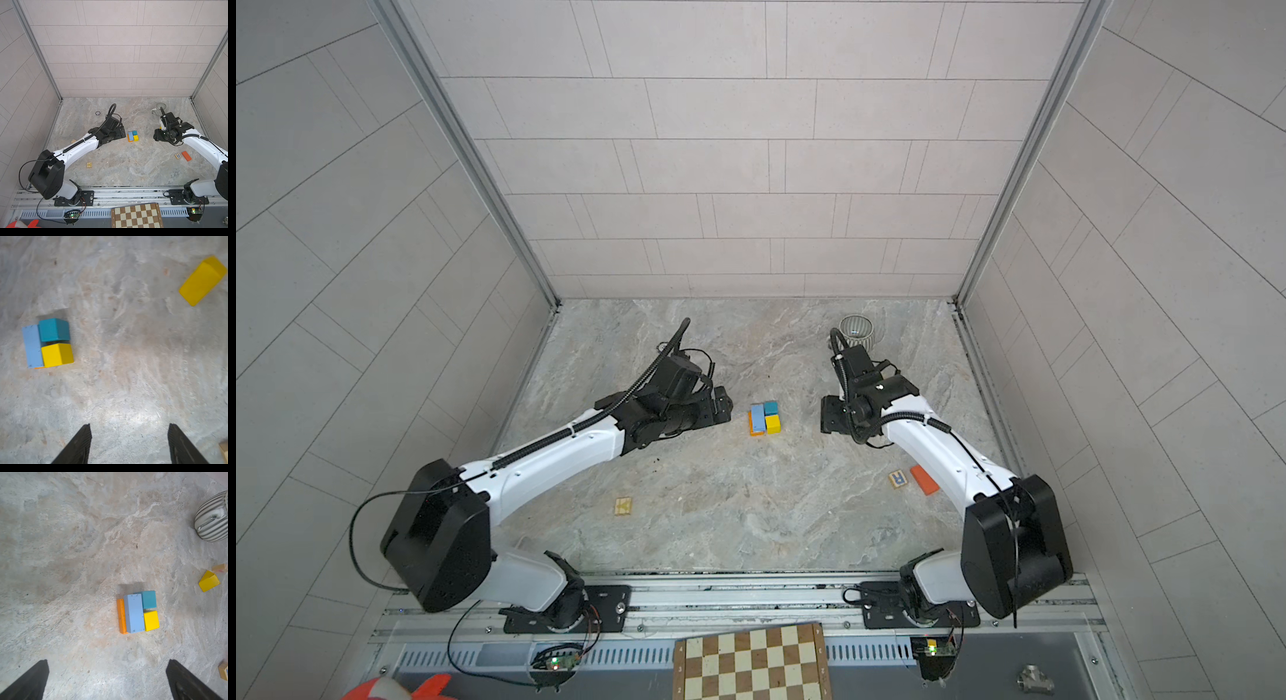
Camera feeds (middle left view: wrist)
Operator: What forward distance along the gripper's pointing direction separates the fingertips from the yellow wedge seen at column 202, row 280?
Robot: 0.113 m.
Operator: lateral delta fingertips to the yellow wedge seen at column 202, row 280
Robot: 0.090 m to the right.
